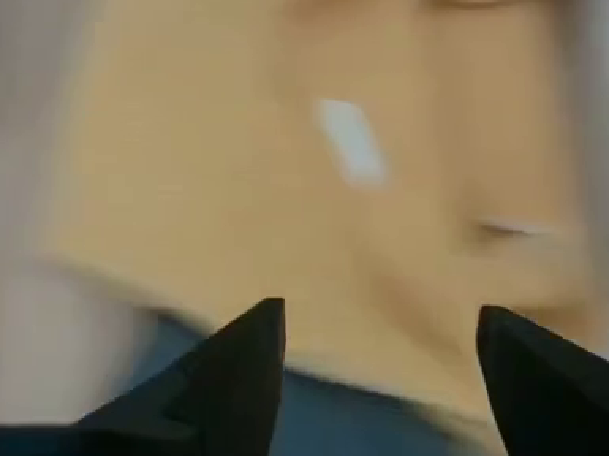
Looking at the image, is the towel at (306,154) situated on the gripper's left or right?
Left

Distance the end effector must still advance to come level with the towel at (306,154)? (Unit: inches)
8.5 inches

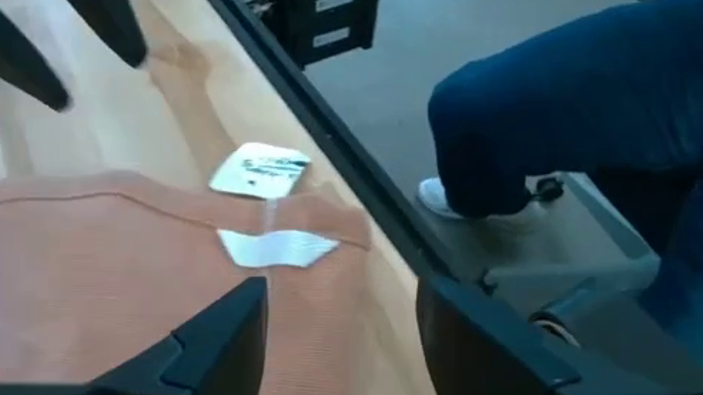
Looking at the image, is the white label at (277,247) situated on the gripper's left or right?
Left

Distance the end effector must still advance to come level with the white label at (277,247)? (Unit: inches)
3.3 inches

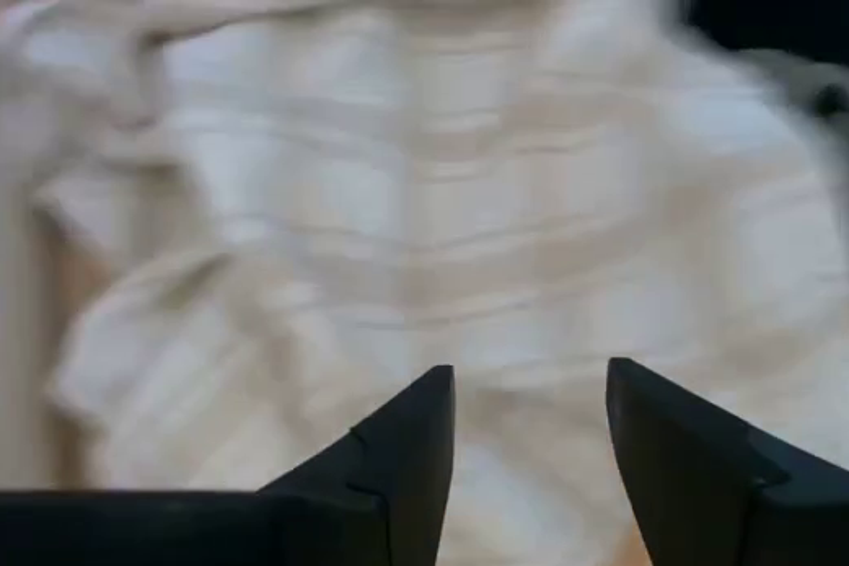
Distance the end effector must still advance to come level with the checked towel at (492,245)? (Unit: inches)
7.0 inches

